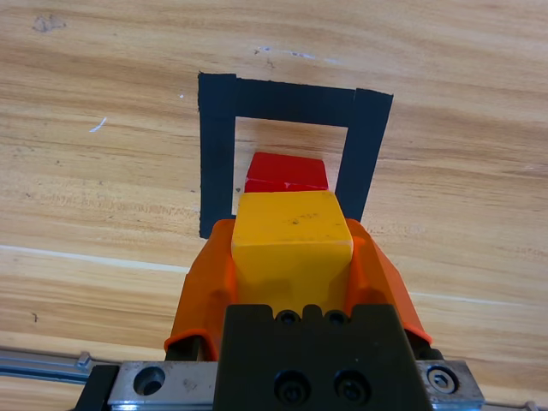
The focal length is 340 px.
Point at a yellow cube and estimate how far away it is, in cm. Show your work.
Position in the image: (292, 239)
Opposite edges: (232, 254), (351, 250)
Size in the image = √((351 − 232)² + (254 − 250)²) = 119 px
Actual size ≈ 4.1 cm
Distance = focal length × actual size ÷ size in the image = 340 × 4.1 ÷ 119 = 11.7 cm
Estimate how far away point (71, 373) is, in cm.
28.0
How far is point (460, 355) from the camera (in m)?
0.266
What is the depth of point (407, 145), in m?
0.187
